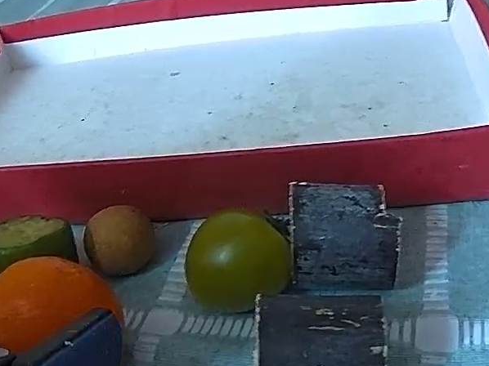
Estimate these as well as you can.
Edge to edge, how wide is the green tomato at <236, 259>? Just about 1.3 inches.
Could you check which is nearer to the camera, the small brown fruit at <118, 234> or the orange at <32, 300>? The orange, it seems.
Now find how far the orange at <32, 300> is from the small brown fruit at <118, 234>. Estimated: 2.2 inches.
